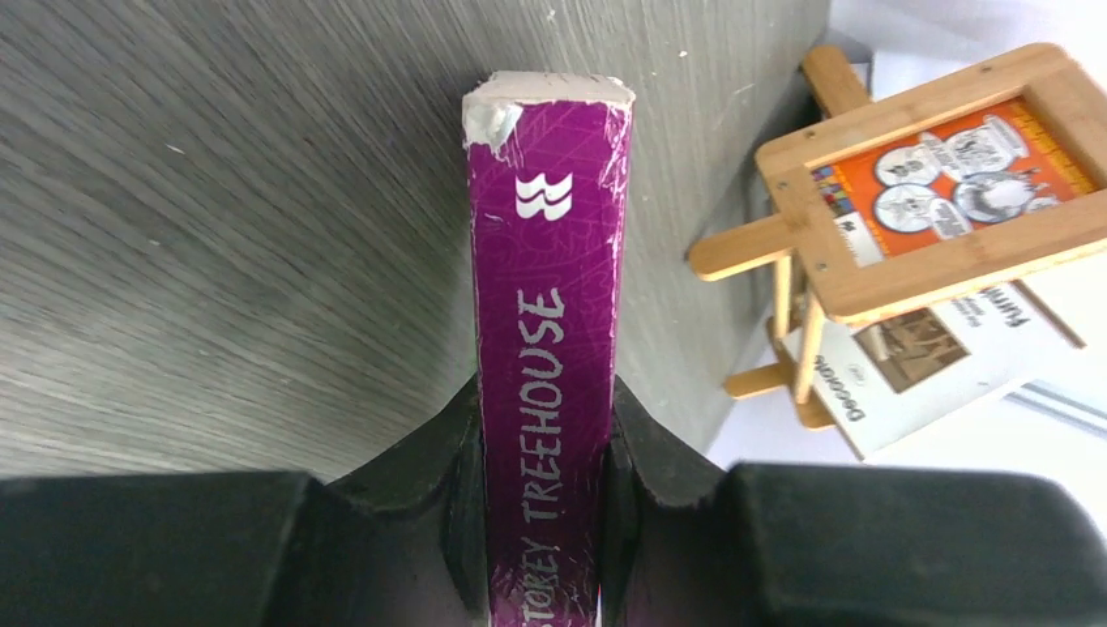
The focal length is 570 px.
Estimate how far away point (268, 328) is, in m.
0.160
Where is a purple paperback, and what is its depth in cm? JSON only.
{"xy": [547, 120], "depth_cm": 7.5}
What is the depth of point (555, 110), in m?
0.075
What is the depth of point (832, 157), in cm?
40.6
